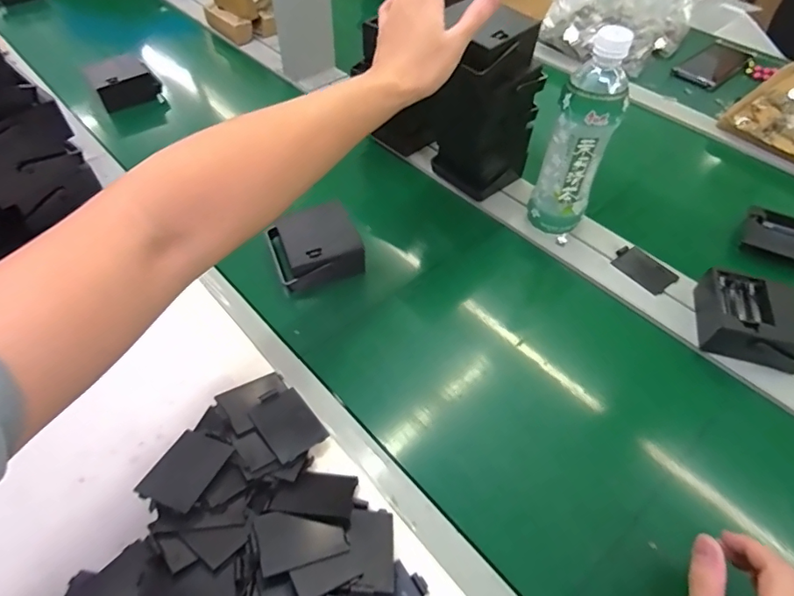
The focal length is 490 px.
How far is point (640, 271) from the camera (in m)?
0.550
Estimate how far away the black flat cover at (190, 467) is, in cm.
37.2
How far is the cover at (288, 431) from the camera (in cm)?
41.8
